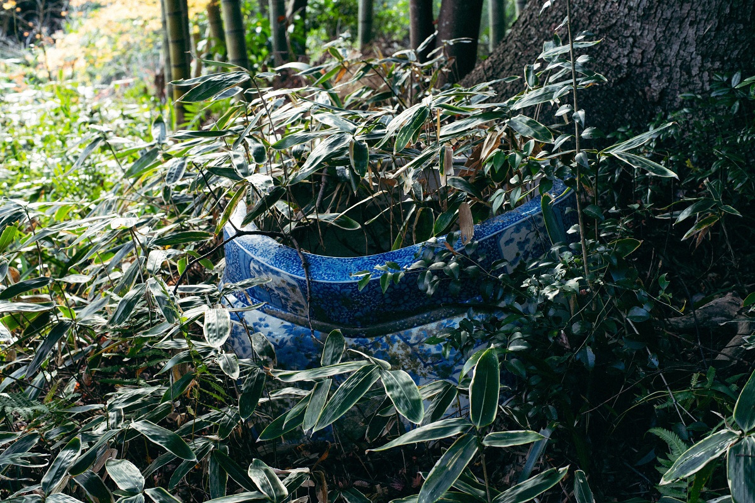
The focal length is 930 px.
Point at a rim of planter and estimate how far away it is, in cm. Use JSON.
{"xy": [343, 268], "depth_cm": 153.7}
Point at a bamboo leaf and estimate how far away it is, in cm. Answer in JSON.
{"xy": [484, 389], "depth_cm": 116.1}
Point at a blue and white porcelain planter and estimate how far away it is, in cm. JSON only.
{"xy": [369, 306], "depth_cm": 151.8}
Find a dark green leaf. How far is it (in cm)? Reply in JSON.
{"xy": [430, 433], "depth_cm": 117.1}
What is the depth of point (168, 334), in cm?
148.7
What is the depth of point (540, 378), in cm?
137.7
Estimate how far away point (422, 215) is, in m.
1.617
